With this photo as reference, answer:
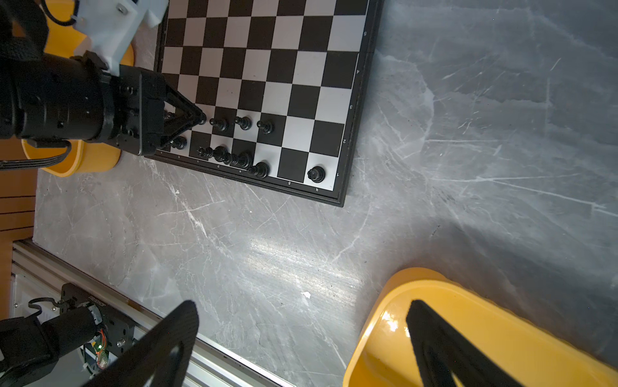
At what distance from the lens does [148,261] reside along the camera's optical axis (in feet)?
1.230

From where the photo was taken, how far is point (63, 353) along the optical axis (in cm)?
36.1

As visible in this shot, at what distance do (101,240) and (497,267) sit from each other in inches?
24.15

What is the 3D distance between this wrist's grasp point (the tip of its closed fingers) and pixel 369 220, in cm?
18.2

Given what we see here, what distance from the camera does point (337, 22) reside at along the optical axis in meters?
0.241

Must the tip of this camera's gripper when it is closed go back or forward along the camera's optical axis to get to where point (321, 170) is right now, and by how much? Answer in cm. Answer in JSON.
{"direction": "forward", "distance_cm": 15.2}

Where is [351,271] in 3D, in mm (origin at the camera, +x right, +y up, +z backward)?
(61, -96, -265)

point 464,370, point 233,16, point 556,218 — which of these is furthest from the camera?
point 233,16

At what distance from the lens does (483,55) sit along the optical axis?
218 millimetres

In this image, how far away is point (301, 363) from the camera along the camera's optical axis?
11.41 inches

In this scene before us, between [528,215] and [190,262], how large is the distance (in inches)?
16.89

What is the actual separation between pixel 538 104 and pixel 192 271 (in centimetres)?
46.6

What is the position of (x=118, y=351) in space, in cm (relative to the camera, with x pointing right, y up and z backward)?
(-33.7, -28.3, -39.9)

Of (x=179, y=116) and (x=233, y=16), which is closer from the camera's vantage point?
(x=179, y=116)

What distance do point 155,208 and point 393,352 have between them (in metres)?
0.397

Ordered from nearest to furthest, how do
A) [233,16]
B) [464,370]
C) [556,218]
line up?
[464,370], [556,218], [233,16]

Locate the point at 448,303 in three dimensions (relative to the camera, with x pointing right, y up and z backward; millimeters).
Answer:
(155, -116, -229)

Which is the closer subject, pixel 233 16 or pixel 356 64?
pixel 356 64

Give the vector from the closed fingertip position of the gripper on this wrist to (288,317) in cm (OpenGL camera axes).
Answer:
(-1.7, -11.5, -19.9)

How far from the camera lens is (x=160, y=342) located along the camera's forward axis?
7.1 centimetres

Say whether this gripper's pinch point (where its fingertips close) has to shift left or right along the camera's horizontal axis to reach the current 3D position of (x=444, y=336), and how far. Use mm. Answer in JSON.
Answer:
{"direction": "right", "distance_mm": 48}

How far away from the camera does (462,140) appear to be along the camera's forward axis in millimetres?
225

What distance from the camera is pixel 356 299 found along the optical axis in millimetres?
264

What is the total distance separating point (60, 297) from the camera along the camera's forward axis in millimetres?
449

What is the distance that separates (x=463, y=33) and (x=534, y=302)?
260 mm

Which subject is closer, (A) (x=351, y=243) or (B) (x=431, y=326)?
(B) (x=431, y=326)

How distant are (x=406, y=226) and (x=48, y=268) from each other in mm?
724
